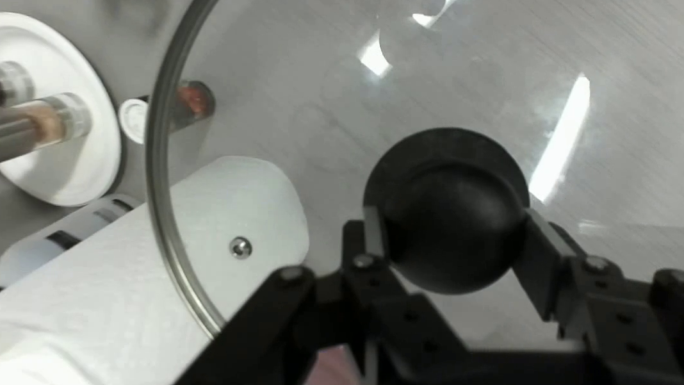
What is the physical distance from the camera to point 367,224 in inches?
5.94

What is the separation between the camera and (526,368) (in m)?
0.091

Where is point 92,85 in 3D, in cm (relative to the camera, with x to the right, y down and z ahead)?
(-27.6, -11.9, 53.2)

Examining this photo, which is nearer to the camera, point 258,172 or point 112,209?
point 258,172

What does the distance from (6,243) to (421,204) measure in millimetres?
670

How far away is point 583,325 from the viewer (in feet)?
0.339

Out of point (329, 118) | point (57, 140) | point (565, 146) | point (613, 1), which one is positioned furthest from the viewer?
point (57, 140)

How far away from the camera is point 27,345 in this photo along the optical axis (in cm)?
26.4

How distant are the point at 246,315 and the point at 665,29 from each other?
0.377 metres

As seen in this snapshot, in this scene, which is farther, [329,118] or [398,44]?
[329,118]

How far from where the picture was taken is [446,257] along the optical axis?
0.497 feet

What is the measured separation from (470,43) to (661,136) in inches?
6.64

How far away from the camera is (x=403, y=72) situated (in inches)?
16.37

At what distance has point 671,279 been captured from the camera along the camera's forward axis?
0.115 metres

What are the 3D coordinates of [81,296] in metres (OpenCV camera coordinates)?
(-0.159, 0.064, 0.295)

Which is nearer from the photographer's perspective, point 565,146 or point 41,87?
point 565,146

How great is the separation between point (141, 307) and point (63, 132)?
32.4 centimetres

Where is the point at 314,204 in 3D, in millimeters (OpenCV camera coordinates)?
(-29, 13, 502)

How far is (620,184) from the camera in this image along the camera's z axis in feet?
1.271

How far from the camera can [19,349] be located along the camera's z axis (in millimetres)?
263

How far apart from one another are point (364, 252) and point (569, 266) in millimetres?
56

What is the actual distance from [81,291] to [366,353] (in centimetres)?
25.0

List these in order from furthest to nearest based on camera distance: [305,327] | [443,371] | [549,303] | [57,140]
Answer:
[57,140] → [549,303] → [305,327] → [443,371]
